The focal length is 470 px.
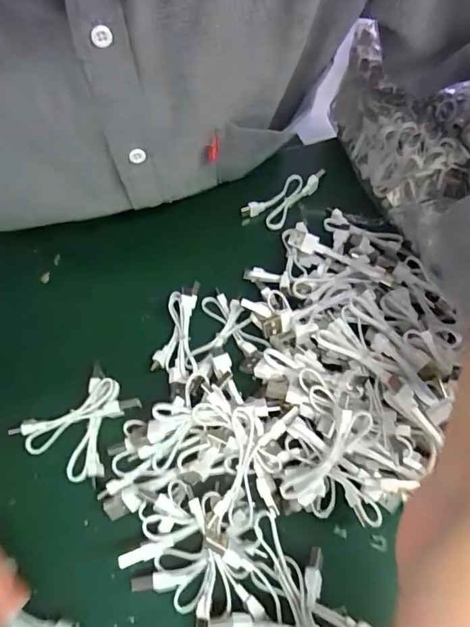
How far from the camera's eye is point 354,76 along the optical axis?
1.280ft

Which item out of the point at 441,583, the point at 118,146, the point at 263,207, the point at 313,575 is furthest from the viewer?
the point at 263,207

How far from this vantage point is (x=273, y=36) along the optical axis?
0.862 ft

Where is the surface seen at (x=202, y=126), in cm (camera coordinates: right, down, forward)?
(-2.1, -12.2, 30.5)

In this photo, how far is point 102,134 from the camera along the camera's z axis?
11.64 inches

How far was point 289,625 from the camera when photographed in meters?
0.237

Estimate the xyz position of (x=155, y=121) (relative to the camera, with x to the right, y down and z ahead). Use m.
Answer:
(-0.050, -0.120, 0.293)

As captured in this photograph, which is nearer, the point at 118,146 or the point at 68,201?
the point at 118,146

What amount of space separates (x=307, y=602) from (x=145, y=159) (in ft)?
0.924

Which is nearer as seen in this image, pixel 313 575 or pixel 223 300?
pixel 313 575

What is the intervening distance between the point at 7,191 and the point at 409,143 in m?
0.282

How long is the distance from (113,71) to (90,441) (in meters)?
0.223

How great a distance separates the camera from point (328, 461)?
255 mm

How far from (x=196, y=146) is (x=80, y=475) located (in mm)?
226

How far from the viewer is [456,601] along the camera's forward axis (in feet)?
0.459

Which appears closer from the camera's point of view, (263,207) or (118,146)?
(118,146)

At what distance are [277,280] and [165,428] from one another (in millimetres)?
136

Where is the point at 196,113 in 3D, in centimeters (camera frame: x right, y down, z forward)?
(-2.4, -12.6, 29.4)

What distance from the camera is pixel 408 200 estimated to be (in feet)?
1.082

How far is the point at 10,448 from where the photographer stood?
0.355 metres

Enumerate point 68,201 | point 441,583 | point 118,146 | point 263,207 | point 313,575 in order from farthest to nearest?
point 263,207 > point 68,201 > point 118,146 > point 313,575 > point 441,583

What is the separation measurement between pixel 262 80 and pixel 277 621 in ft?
0.993

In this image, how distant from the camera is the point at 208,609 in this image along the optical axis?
24.1cm
